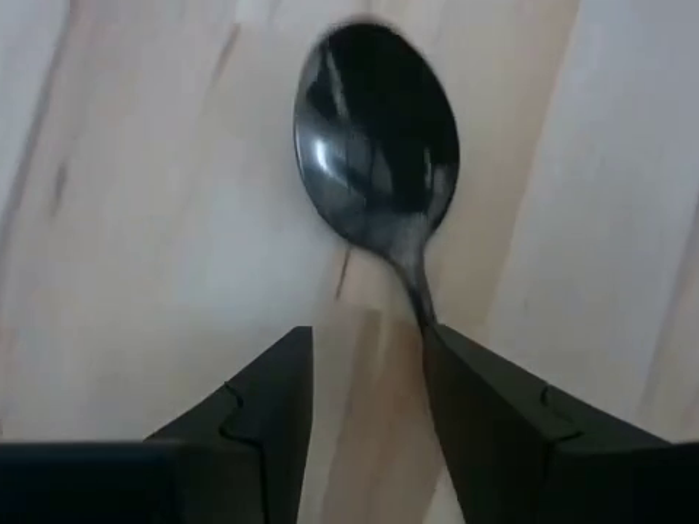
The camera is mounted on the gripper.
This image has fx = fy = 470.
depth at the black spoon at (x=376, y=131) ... 11.0 cm
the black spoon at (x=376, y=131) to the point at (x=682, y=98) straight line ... 8.3 cm
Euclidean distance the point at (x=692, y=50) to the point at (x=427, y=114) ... 7.6 cm
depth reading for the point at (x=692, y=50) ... 12.6 cm
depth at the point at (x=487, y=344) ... 12.2 cm
